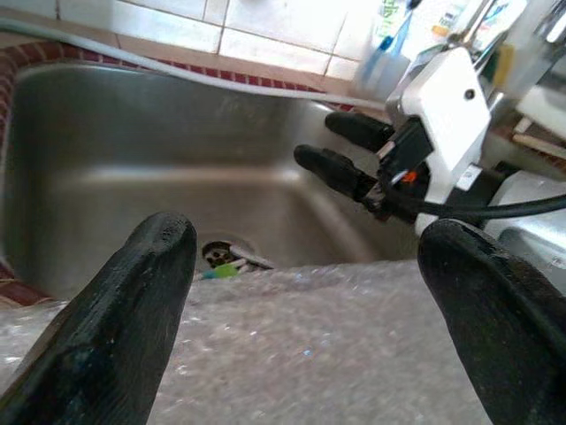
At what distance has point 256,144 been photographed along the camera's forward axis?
527mm

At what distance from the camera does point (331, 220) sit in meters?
0.534

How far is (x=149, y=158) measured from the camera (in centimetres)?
46.4

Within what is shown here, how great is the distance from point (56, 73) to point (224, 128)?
0.199 metres

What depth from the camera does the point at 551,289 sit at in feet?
0.216

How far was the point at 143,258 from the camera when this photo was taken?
0.073 meters

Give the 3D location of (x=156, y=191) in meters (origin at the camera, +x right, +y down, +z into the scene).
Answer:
(-0.167, -0.032, 0.470)

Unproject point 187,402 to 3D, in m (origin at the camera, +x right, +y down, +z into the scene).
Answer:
(-0.033, 0.064, 0.123)

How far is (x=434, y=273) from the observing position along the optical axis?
94 mm

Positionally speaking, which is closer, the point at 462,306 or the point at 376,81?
the point at 462,306

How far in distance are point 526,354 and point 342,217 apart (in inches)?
18.40

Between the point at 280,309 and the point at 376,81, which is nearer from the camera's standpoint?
the point at 280,309

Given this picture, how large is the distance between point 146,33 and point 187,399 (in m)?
0.458

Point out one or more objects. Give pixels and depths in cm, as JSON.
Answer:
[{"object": "drain", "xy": [221, 256], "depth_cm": 44.1}]

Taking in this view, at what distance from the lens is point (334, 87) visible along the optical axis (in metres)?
0.571

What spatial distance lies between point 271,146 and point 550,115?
23.04 inches

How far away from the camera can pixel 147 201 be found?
0.454m

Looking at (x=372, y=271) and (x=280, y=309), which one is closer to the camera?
(x=280, y=309)
